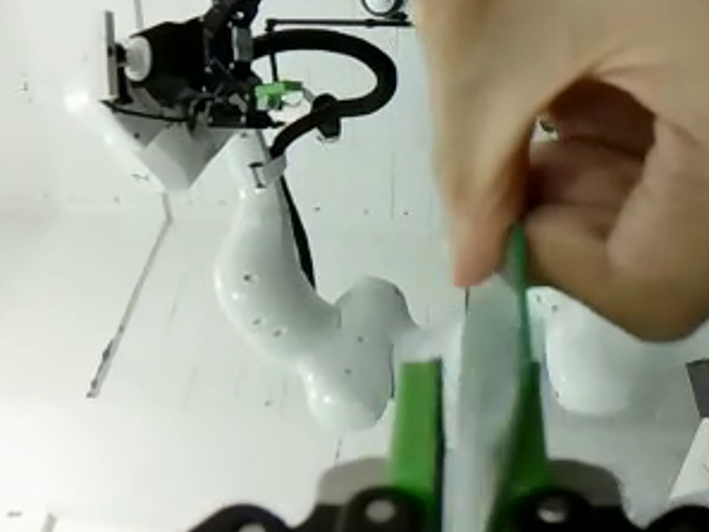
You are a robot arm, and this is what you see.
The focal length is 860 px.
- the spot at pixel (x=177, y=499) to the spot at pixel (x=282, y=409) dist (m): 0.53
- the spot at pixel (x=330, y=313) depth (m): 1.07
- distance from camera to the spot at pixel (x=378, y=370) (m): 1.06
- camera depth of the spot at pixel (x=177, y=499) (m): 2.83
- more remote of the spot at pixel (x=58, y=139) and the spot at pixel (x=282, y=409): spot at pixel (x=58, y=139)
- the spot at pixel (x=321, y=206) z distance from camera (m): 3.79
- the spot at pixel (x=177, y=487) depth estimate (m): 2.87
